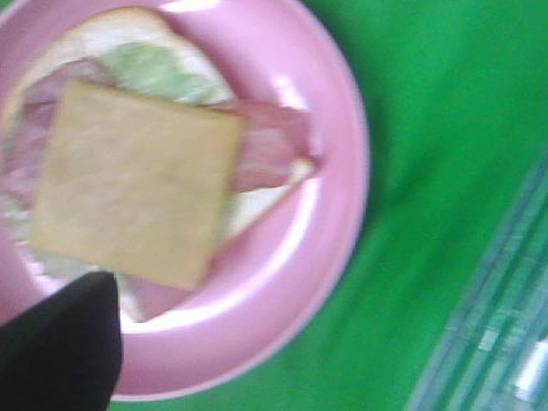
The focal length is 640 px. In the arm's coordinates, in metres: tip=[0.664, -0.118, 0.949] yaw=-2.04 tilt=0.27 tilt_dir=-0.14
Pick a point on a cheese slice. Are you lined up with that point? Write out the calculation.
Cheese slice: at (140, 166)
Going straight down, the gripper lands at: (385, 171)
Offset right in the picture: about -0.113 m
Offset up in the picture: about 0.004 m
Picture right, in the arm's axes = (cos(yaw), sin(yaw)) = (cos(-2.04), sin(-2.04)) = (-0.452, -0.892)
Picture up, in the arm's axes = (-sin(yaw), cos(yaw)) = (0.892, -0.452)
Move = offset right * picture right + offset up * picture up = -0.113 * (-0.452, -0.892) + 0.004 * (0.892, -0.452) = (0.055, 0.099) m
Goal = tip + move = (0.664, -0.118) + (0.055, 0.099) = (0.719, -0.019) m
Distance to move = sqrt(0.055^2 + 0.099^2) = 0.113 m
Lined up (within 0.02 m)? 0.113 >= 0.02, so no
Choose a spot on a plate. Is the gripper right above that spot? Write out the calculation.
Plate: at (277, 56)
Going straight down, the gripper lands at: (385, 171)
Offset right in the picture: about -0.055 m
Offset up in the picture: about 0.057 m
Picture right, in the arm's axes = (cos(yaw), sin(yaw)) = (cos(-2.04), sin(-2.04)) = (-0.452, -0.892)
Picture up, in the arm's axes = (-sin(yaw), cos(yaw)) = (0.892, -0.452)
Move = offset right * picture right + offset up * picture up = -0.055 * (-0.452, -0.892) + 0.057 * (0.892, -0.452) = (0.076, 0.023) m
Goal = tip + move = (0.664, -0.118) + (0.076, 0.023) = (0.740, -0.095) m
Distance to move = sqrt(0.076^2 + 0.023^2) = 0.079 m
Lined up (within 0.02 m)? 0.079 >= 0.02, so no
